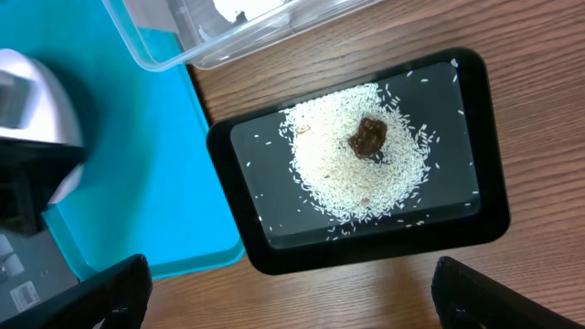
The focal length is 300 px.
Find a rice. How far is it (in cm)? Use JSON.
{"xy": [382, 182], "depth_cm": 32.4}
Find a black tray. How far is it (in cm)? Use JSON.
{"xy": [462, 208], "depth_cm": 31.7}
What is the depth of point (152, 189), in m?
0.392
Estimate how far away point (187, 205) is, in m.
0.387
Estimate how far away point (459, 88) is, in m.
0.285
